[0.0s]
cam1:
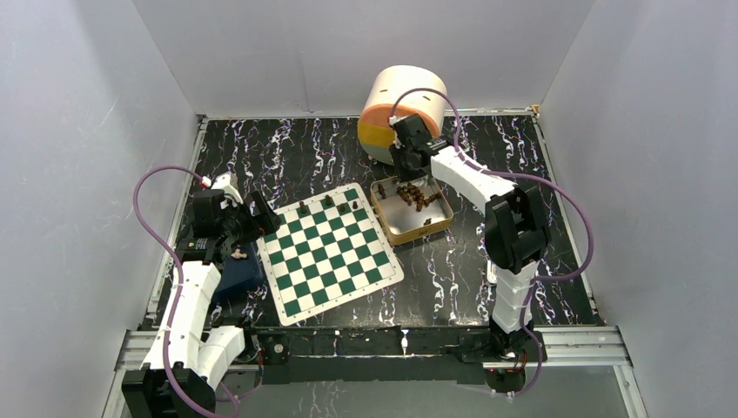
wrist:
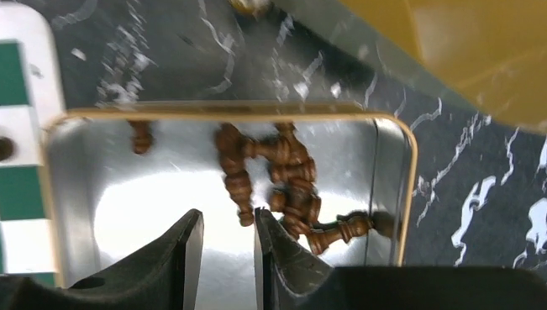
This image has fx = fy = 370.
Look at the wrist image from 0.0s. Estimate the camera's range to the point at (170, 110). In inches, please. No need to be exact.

8 inches.

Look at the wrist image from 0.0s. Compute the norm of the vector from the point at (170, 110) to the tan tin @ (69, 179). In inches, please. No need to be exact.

3 inches.

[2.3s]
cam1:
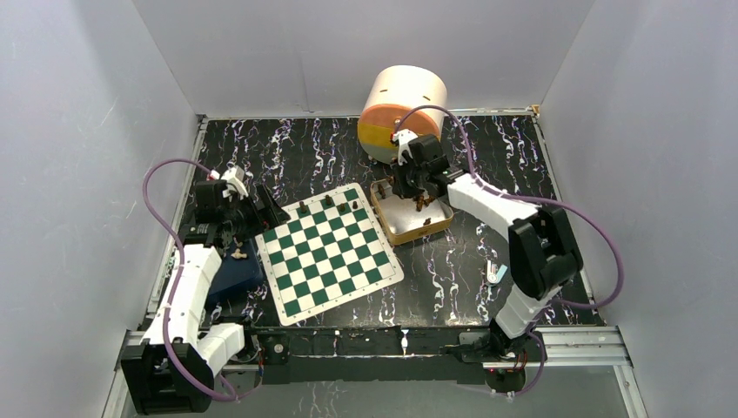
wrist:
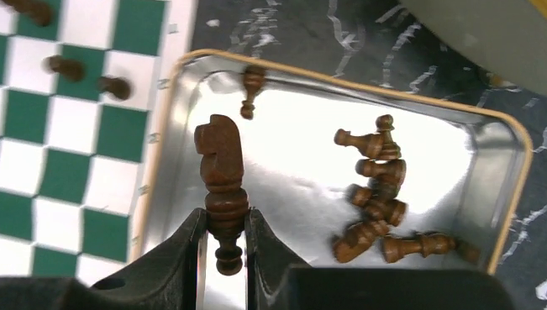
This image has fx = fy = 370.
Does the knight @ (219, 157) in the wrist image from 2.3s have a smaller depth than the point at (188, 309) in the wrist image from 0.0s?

No.

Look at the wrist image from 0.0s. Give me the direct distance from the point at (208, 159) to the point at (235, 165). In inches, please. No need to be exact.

1 inch.

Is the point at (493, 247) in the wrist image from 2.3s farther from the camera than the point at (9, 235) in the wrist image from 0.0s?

No.

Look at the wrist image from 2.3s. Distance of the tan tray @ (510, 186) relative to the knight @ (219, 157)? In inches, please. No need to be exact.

6 inches.

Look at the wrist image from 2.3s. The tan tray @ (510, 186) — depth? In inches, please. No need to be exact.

7 inches.

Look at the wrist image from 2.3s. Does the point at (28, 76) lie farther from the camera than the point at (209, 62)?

Yes.

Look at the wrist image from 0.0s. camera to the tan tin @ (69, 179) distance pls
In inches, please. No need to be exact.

8 inches.

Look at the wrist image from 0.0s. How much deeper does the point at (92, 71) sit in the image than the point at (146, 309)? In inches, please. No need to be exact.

6 inches.

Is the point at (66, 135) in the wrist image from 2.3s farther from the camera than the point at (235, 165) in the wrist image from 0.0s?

Yes.

